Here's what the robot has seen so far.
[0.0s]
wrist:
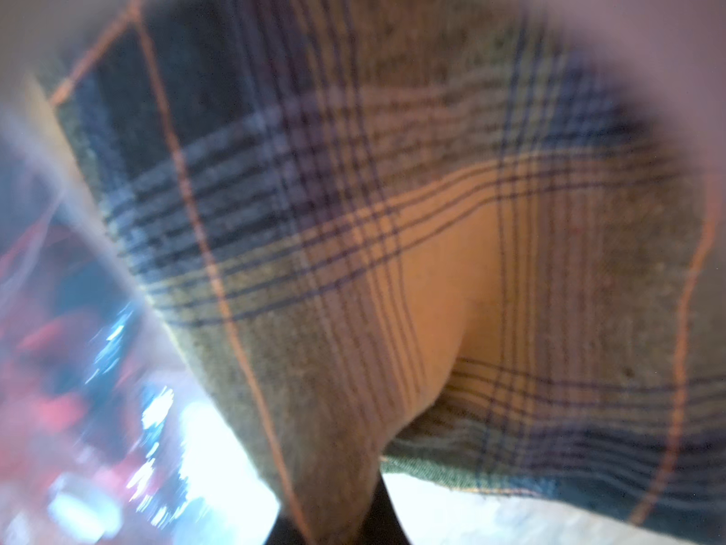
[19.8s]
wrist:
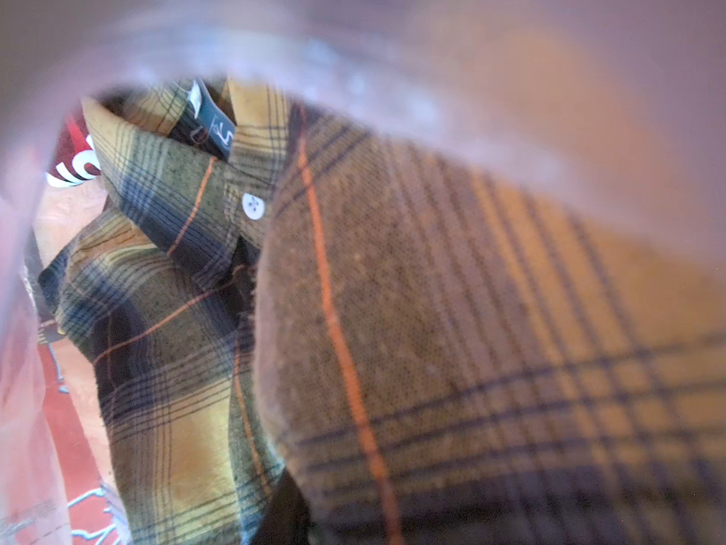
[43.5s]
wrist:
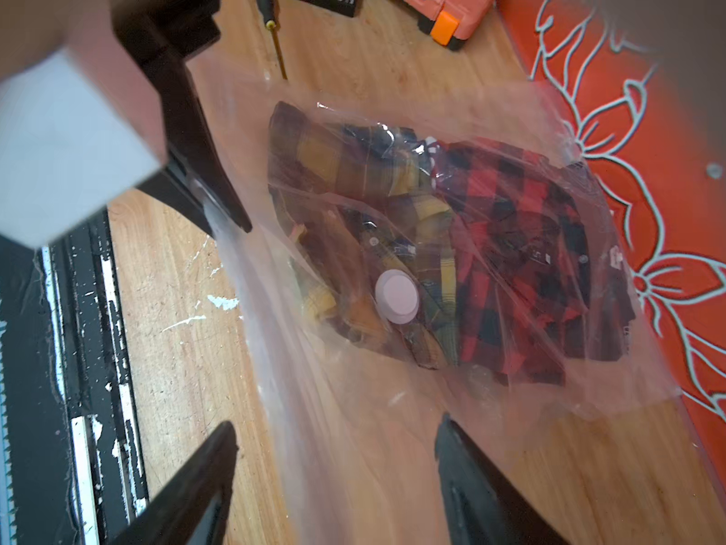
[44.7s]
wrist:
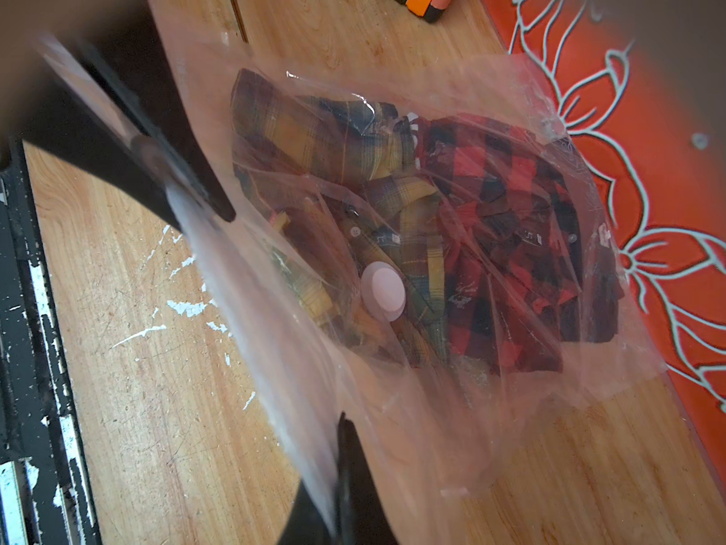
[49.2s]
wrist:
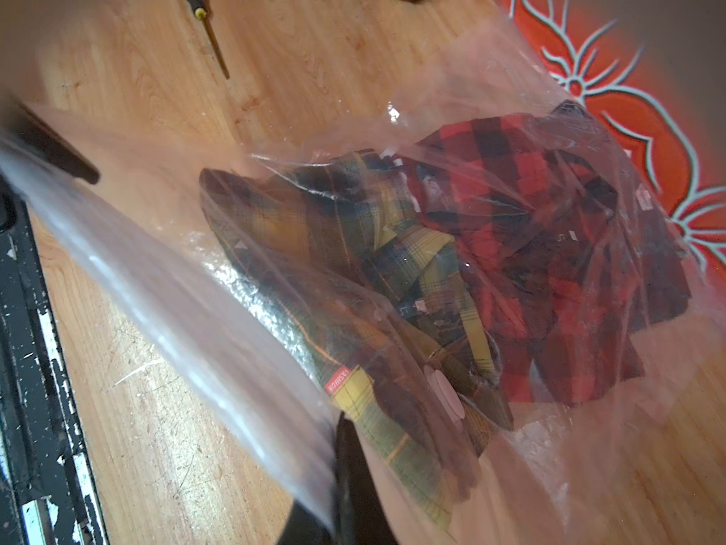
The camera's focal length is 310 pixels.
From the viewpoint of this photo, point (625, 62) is 42.7 cm away.
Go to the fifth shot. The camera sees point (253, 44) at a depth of 41.6 cm.
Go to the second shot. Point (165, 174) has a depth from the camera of 14.2 cm.
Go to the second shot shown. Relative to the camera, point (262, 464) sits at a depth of 16.8 cm.
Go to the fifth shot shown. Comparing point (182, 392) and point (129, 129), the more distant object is point (129, 129).
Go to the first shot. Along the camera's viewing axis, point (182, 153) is 5.1 cm out.
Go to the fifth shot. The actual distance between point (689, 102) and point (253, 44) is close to 55.3 cm.
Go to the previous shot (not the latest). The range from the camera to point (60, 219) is 29.2 cm.
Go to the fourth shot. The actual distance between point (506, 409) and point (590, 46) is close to 50.5 cm.
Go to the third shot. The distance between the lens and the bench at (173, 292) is 36.0 cm.
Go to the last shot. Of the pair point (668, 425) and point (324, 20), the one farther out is point (324, 20).
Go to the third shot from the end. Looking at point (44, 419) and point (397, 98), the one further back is point (397, 98).
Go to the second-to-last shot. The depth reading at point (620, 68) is 46.0 cm.
